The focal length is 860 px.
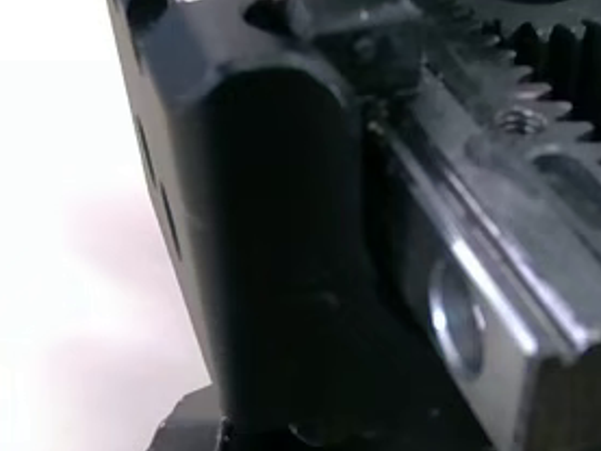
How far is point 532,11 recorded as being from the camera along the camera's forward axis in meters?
0.067

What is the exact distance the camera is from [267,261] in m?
0.057

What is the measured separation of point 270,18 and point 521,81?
0.057 feet

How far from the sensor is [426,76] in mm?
60

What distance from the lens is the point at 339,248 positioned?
57 mm

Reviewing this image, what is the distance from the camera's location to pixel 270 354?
6.0 cm

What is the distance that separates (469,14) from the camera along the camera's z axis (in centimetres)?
6.6

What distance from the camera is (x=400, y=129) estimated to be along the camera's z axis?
57 millimetres

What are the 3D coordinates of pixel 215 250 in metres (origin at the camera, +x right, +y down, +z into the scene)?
(-0.005, 0.002, 0.057)

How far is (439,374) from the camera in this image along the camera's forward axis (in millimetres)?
61

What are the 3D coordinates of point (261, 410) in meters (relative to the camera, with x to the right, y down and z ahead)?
(-0.003, 0.014, 0.063)

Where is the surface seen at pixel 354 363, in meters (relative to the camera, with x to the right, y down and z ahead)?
(0.004, 0.010, 0.061)

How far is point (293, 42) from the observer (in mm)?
56
